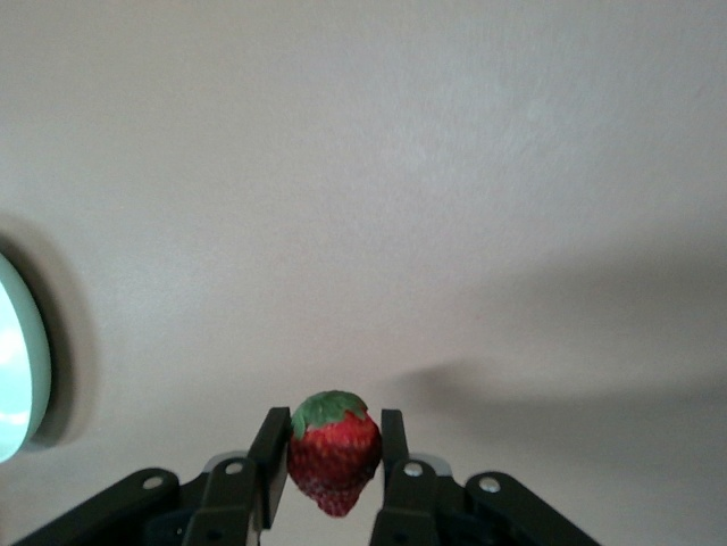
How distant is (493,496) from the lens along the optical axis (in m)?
0.104

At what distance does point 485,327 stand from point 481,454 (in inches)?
2.57

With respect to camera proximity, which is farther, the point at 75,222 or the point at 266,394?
the point at 75,222

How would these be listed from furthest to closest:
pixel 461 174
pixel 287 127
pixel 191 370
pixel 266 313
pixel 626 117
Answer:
pixel 191 370
pixel 266 313
pixel 287 127
pixel 461 174
pixel 626 117

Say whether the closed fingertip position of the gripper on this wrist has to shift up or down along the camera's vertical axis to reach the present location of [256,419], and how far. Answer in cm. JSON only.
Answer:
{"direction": "down", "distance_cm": 3.2}

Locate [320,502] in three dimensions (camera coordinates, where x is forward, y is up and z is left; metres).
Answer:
(0.137, -0.071, 0.014)

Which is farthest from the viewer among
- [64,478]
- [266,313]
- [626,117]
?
[64,478]

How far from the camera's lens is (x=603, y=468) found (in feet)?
0.633

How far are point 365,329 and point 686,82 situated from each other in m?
0.171

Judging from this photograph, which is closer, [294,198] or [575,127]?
[575,127]

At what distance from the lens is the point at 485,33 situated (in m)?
0.187

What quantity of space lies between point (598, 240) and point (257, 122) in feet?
0.602

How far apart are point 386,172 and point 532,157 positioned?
6.7cm

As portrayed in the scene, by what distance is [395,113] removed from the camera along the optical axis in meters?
0.209

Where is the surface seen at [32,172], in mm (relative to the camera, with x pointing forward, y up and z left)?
(344, 81, 264)

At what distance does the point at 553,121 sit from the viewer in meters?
0.181

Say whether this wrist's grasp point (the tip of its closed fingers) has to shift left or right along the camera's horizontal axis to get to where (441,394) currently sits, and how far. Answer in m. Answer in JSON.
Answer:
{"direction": "right", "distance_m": 0.049}

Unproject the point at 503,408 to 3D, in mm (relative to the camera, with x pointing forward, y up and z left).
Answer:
(209, -64, -65)

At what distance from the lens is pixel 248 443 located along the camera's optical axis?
28.5 centimetres

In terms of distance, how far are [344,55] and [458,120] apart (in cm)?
6.8

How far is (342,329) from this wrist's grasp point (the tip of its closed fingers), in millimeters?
83

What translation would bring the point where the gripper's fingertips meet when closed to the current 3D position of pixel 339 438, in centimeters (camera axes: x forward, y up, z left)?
(-3.1, 1.0, -0.3)

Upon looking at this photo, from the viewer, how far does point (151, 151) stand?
0.284 m

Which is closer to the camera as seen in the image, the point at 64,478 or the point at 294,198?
the point at 294,198

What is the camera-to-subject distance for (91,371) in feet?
1.153

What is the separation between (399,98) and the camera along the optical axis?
208 millimetres

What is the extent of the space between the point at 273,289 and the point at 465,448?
0.136m
